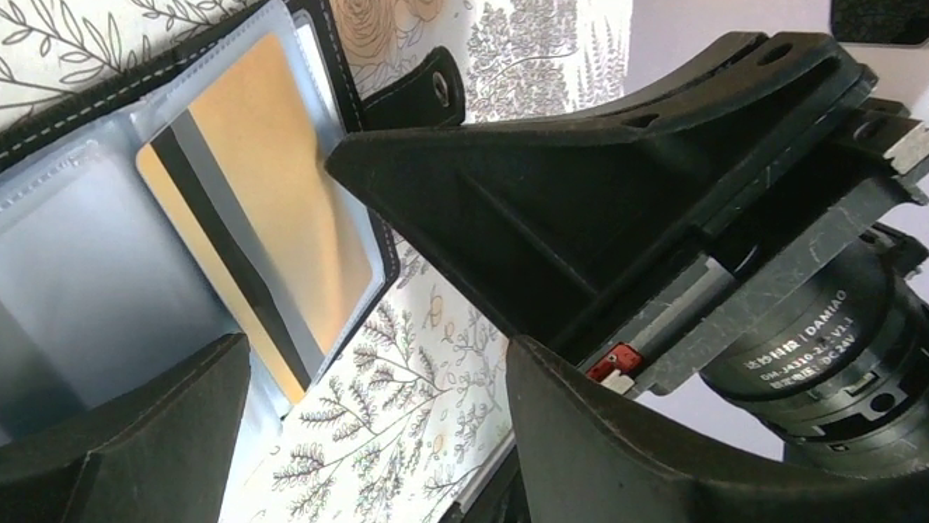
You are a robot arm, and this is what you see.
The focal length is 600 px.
Q1. What direction, left or right, puts the gripper in line with the brownish-gold card? Return JSON.
A1. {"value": "left"}

Q2. Report the depth value at the brownish-gold card. In inches, please. Return JSON.
A2. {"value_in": 5.7}

